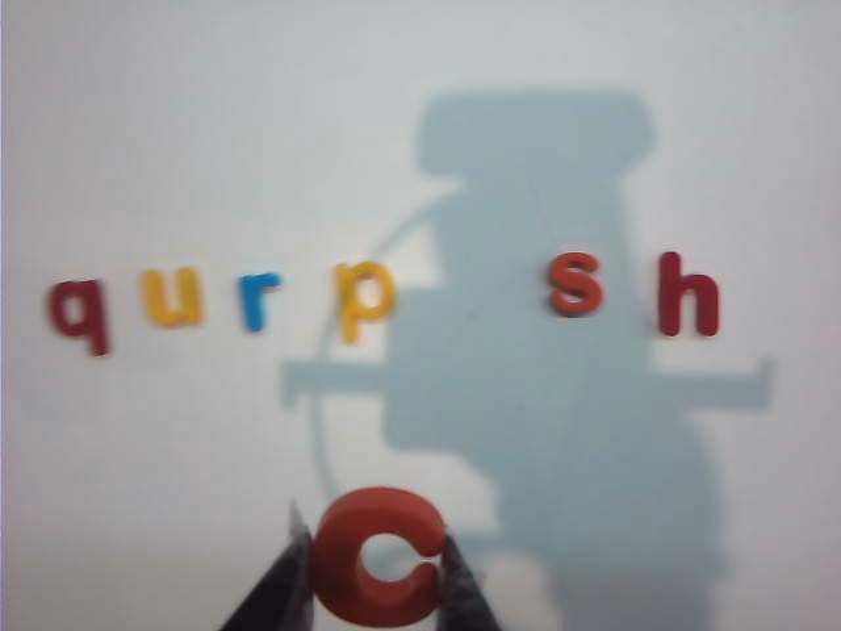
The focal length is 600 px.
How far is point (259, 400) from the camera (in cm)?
25.2
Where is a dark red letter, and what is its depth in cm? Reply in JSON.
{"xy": [676, 285], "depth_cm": 22.5}
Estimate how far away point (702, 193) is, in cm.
22.5
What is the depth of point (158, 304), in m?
0.251
